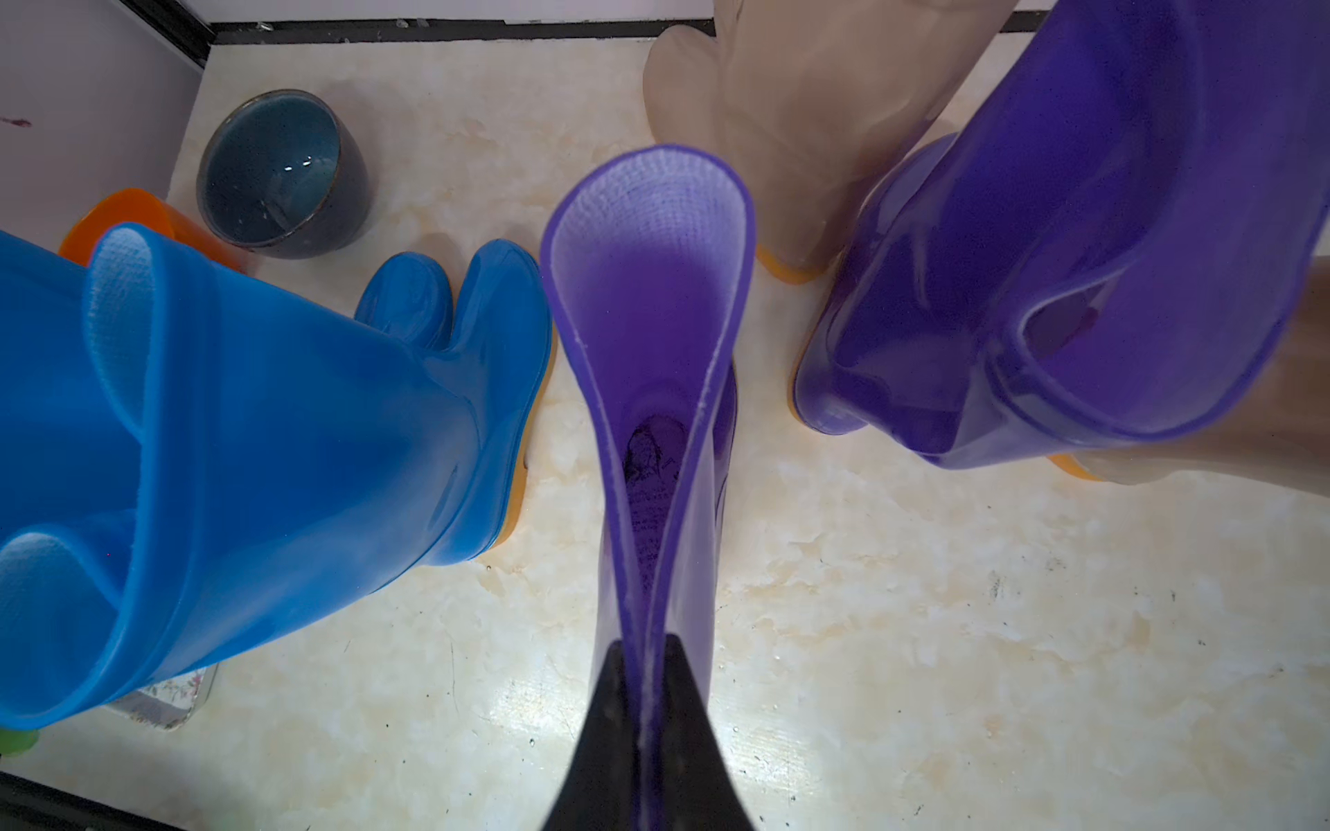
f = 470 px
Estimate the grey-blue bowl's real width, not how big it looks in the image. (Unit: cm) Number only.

14.7

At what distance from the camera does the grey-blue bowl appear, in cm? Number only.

45.0

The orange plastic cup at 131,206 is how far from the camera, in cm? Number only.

41.6

